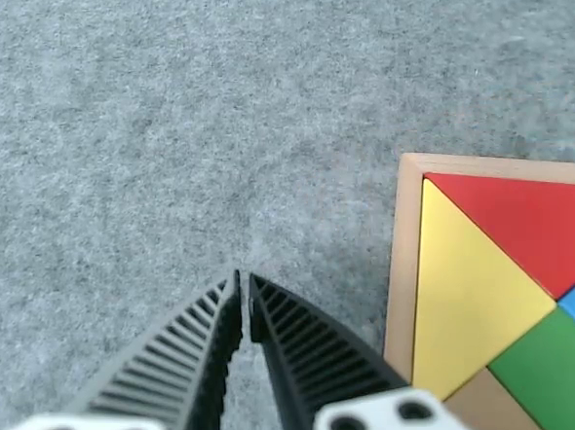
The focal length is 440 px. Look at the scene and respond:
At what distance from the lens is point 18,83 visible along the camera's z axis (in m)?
0.26

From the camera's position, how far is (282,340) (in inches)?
3.94

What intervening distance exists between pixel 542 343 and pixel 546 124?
0.338ft

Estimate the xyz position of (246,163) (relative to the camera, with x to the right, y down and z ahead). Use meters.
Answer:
(-0.020, -0.025, 0.216)

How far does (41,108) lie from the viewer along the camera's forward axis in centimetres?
25.0

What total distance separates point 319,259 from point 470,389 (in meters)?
0.07

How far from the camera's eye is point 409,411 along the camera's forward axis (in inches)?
3.06

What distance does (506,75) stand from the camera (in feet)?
0.71

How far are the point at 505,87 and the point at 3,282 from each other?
258 mm

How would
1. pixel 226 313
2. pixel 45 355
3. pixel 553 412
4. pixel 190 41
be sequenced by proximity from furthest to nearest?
pixel 190 41
pixel 45 355
pixel 553 412
pixel 226 313

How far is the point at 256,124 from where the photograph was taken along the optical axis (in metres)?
0.23

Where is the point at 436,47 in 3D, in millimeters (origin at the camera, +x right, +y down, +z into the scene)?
(77, -87, 228)

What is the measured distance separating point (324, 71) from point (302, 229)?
9.0 cm

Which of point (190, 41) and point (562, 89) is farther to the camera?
point (190, 41)

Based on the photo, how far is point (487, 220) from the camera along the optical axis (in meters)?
0.18

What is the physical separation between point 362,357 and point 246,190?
13.0cm

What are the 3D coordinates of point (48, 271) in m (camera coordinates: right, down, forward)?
(-0.113, 0.027, 0.209)

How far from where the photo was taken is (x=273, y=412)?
0.559 ft

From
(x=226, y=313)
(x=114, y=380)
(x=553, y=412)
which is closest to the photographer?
(x=114, y=380)

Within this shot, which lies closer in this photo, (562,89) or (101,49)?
(562,89)

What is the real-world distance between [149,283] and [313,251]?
0.247ft

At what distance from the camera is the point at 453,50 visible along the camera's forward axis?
0.23 metres
